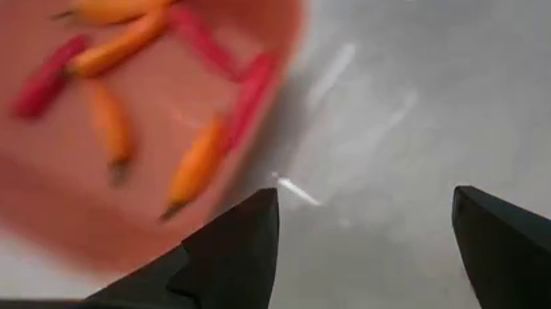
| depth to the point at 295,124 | 0.241m. |
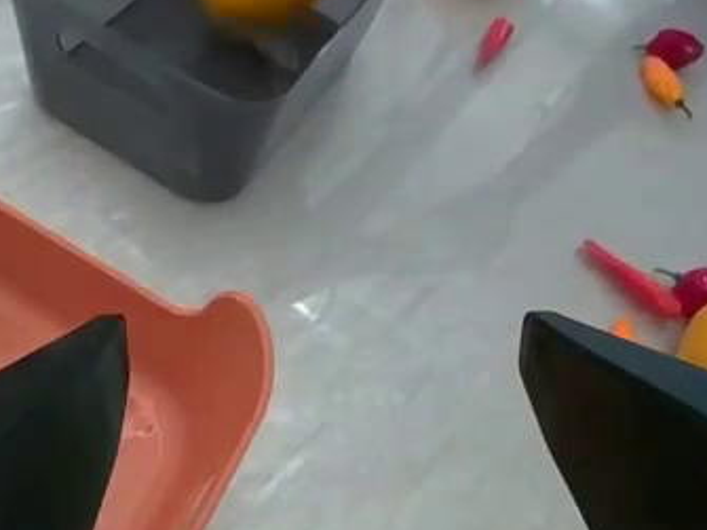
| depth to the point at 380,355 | 0.316m. |
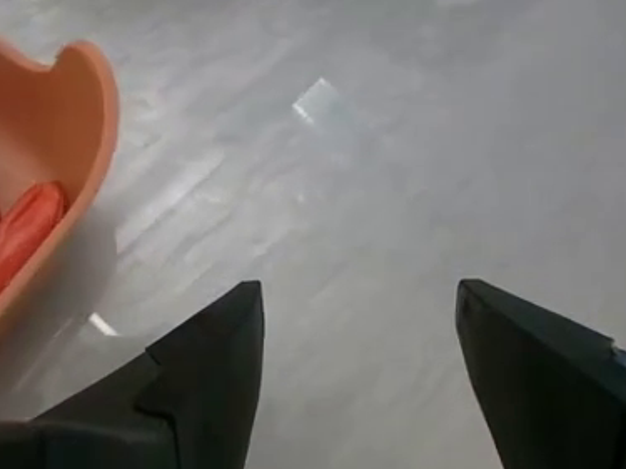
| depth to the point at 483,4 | 0.281m. |
